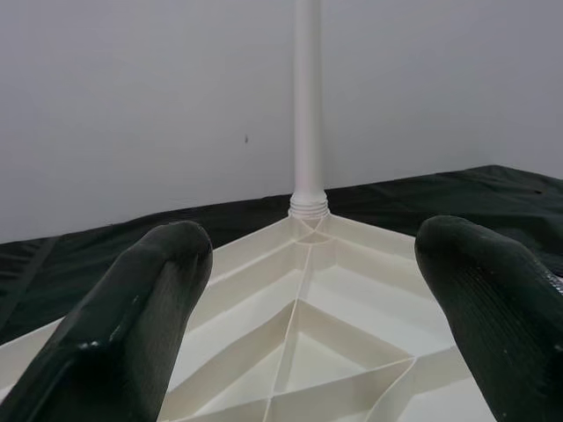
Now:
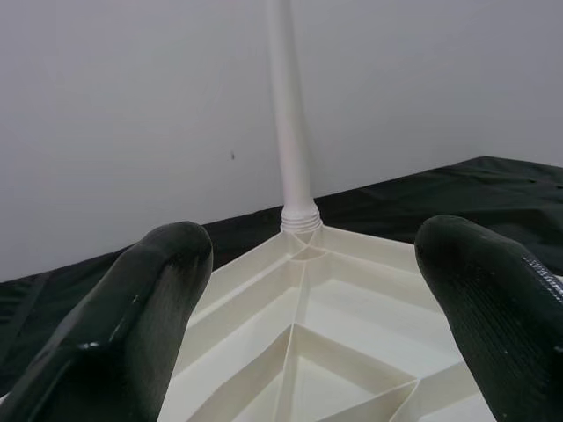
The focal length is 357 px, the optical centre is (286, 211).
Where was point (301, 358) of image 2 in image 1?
[301, 334]
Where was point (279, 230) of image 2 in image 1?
[286, 215]
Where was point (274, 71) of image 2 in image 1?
[297, 57]
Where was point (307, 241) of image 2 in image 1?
[314, 226]
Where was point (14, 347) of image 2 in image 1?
[23, 301]
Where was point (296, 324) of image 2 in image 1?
[299, 300]
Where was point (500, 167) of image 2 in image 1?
[507, 176]
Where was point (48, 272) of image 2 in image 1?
[57, 236]
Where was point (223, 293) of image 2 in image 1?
[230, 266]
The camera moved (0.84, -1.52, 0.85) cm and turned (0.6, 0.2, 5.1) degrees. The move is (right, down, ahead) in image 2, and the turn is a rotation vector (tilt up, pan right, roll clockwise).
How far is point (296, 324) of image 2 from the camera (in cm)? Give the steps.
In image 1: (299, 300)
Lens distortion: small
Corrected for the turn = (299, 300) rotated by (-0.6, -0.2, -5.1) degrees = (306, 303)
Disparity in y = 303 − 324 = -21 px
Pixels from centre = 303 − 211 = 92 px
Depth = (focal length × move down − pixels from centre × move ahead) ÷ disparity = (357 × (-1.52) − 92 × 0.85) ÷ (-21) = (-542.64 − 78.2) ÷ (-21) = -620.84 ÷ (-21) = 29.6 cm
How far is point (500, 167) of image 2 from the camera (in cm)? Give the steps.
In image 1: (507, 176)
Lens distortion: small
Corrected for the turn = (507, 176) rotated by (-0.6, -0.2, -5.1) degrees = (501, 160)
Disparity in y = 160 − 167 = -7 px, too small to triangulate
Depth ≈ 78.5 cm
